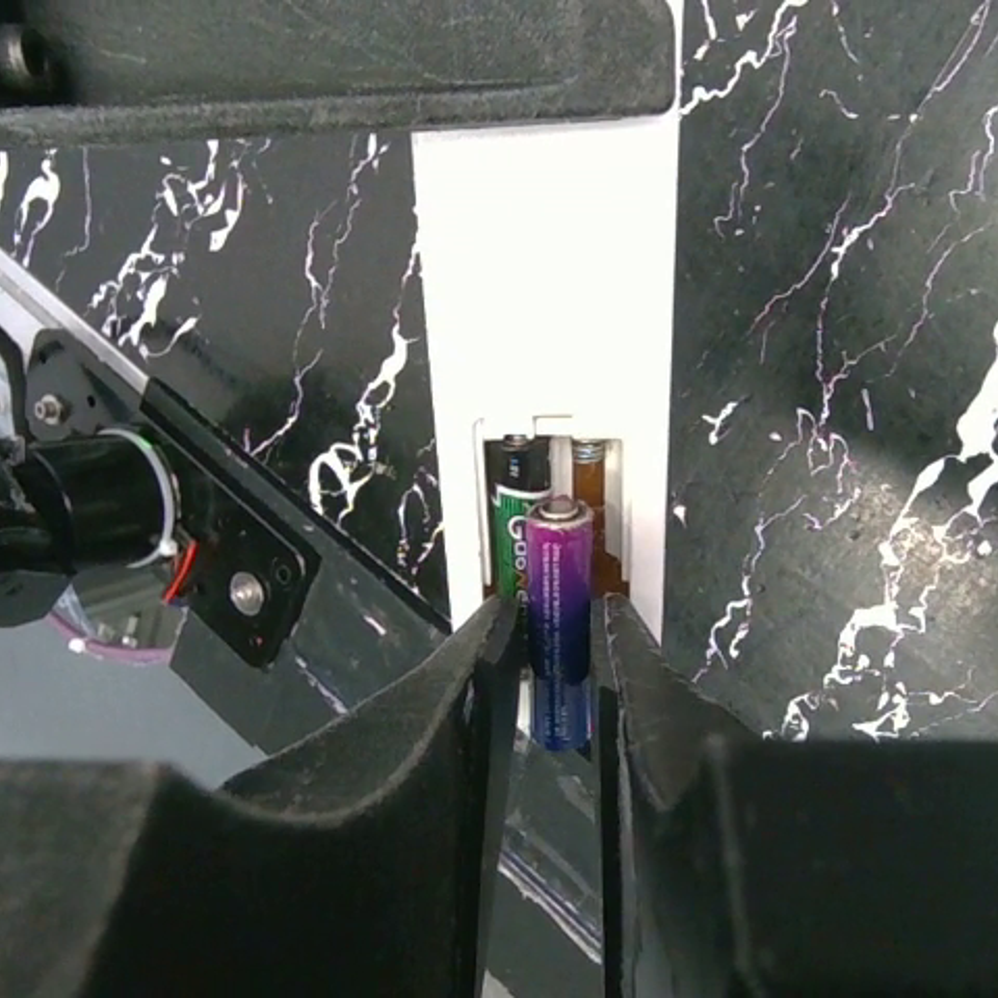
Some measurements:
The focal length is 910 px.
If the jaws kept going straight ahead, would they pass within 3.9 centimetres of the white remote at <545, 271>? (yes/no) no
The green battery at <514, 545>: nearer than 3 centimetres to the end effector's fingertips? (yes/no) yes
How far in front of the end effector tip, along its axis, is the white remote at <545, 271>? Approximately 2.0 centimetres.
